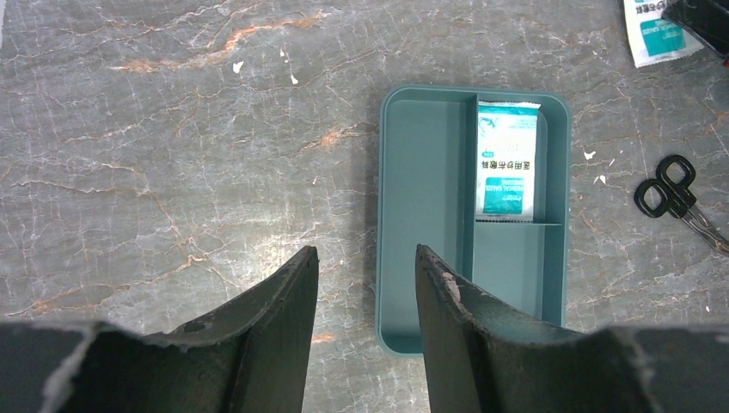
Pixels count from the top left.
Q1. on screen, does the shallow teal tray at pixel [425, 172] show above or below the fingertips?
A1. above

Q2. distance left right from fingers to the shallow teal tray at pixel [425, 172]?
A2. 5.1cm to the right

